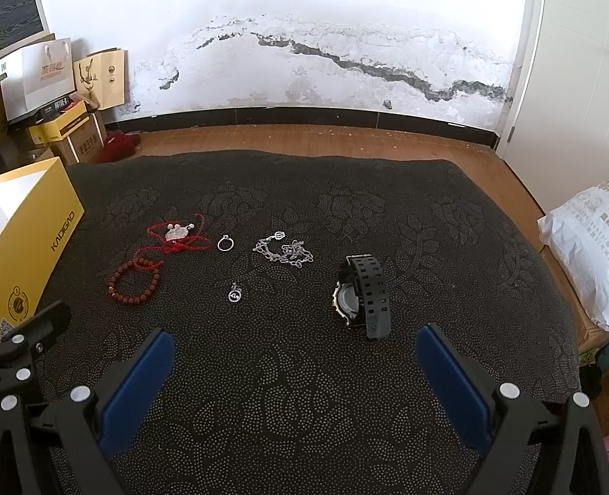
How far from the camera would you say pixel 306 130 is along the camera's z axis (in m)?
1.505

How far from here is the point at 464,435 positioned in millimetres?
65

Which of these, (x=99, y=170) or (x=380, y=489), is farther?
(x=99, y=170)

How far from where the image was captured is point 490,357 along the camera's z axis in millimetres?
244

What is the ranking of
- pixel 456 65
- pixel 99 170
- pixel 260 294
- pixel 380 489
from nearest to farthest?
pixel 380 489, pixel 260 294, pixel 99 170, pixel 456 65

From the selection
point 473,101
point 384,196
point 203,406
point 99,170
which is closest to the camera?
point 203,406

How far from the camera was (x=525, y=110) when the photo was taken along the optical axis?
45.62 inches

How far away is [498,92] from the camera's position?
51.23 inches

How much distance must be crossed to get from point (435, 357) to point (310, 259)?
239 mm

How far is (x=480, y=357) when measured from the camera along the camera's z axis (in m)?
0.245

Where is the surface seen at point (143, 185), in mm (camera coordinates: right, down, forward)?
(-261, -101, 420)

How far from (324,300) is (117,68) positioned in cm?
169.4

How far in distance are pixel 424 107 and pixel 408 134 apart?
0.633 ft

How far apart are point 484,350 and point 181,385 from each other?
0.296m

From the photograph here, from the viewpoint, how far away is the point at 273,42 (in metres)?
1.225

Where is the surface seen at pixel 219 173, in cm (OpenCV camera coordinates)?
(-13.2, -11.5, 43.8)

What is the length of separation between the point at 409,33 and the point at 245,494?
5.650 ft

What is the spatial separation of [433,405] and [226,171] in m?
0.418

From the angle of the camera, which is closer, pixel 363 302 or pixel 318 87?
pixel 363 302

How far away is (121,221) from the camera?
365mm

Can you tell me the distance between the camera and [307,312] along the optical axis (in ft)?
0.926

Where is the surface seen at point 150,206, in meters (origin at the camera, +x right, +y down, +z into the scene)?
(-0.223, -0.059, 0.386)
